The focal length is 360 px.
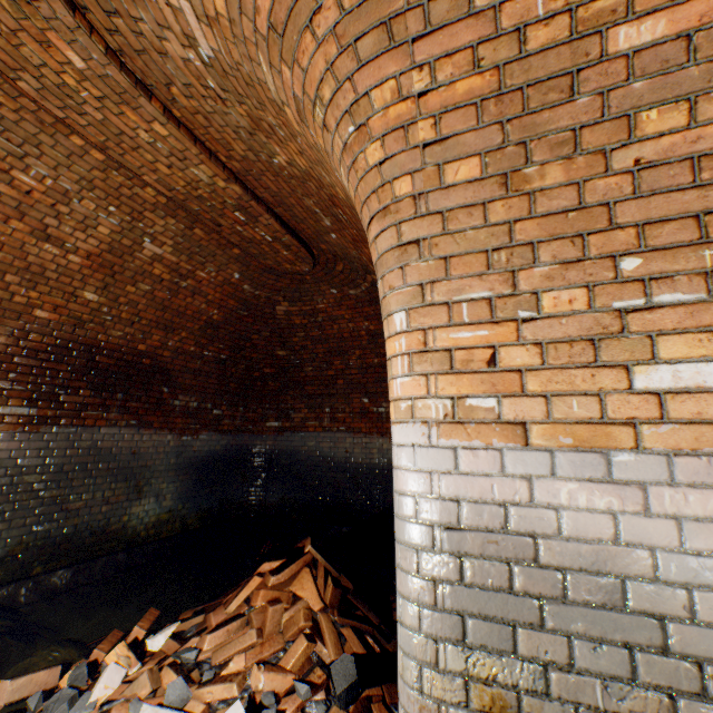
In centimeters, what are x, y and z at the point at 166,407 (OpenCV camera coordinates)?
(-303, 81, 569)

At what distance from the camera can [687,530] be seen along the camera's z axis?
3.41 feet

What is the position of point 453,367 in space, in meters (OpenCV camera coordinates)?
(0.37, 0.04, 1.37)

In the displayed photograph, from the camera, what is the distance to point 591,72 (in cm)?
121

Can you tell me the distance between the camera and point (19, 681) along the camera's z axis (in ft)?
7.52

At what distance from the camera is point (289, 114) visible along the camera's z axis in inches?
82.1

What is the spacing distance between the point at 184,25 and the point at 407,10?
1507mm

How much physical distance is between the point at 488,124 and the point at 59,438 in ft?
17.7

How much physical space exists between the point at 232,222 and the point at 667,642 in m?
4.63

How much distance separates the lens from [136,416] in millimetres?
5227

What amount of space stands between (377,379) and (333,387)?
92cm

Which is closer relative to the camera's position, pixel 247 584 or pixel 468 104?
pixel 468 104

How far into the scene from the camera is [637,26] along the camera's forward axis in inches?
45.1

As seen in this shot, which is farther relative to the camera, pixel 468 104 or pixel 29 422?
pixel 29 422

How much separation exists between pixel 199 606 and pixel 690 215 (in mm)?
3877

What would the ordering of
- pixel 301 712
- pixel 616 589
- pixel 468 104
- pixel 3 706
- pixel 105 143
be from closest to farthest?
pixel 616 589 < pixel 468 104 < pixel 301 712 < pixel 3 706 < pixel 105 143

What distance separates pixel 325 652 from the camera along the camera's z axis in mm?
2379

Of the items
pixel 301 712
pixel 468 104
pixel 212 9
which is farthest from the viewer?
pixel 301 712

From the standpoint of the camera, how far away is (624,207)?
1206 millimetres

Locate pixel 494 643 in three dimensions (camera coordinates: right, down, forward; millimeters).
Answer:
(451, 940, 1168)

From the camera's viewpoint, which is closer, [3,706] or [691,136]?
[691,136]

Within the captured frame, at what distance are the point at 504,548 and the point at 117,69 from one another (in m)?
3.61

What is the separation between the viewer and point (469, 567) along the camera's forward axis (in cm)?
124
